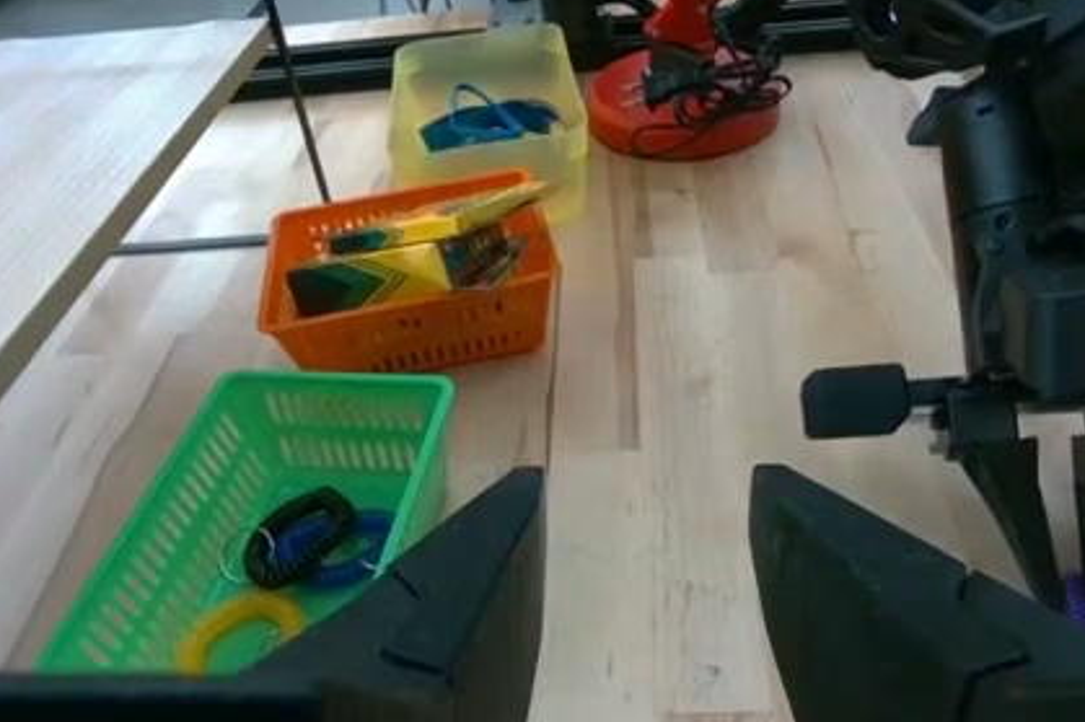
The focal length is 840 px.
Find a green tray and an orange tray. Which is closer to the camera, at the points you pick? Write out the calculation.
Green tray: pixel (291, 433), depth ≈ 39.4 cm
Orange tray: pixel (446, 329), depth ≈ 43.8 cm
Comparison: 39.4 < 43.8
Closer: green tray
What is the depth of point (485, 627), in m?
0.07
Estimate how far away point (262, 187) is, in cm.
63.0
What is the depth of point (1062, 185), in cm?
30.3
